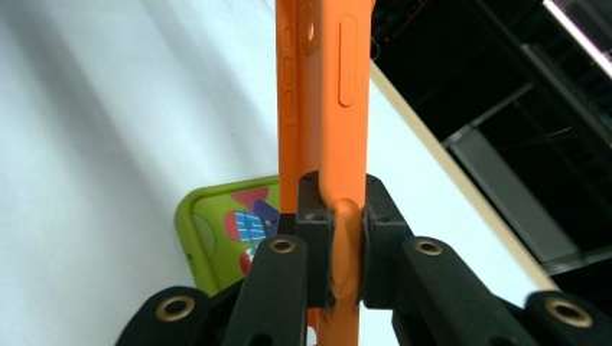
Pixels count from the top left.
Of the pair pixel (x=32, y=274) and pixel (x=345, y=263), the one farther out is pixel (x=32, y=274).
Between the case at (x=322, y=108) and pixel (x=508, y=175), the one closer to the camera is the case at (x=322, y=108).
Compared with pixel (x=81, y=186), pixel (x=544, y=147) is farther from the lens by 118.5 cm.
